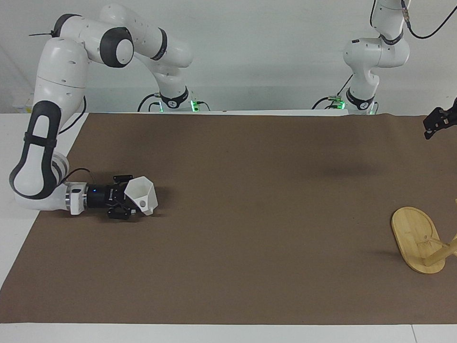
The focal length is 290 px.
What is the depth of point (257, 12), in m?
1.499
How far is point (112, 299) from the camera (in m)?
0.811
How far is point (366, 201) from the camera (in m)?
1.008
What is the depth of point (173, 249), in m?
0.898
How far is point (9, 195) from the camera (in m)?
0.992
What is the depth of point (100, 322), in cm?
78.0
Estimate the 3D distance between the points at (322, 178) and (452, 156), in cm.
53.1
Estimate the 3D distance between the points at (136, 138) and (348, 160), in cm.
83.0
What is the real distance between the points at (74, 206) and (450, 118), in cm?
100.0
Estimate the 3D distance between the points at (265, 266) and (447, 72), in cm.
175.1
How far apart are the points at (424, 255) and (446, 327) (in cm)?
19.3
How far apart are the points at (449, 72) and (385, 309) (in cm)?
165.3
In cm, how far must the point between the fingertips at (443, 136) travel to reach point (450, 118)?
9.6
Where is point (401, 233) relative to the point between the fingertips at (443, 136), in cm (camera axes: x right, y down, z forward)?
-3.8, 28.9, 15.6
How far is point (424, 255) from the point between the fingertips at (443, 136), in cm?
36.5
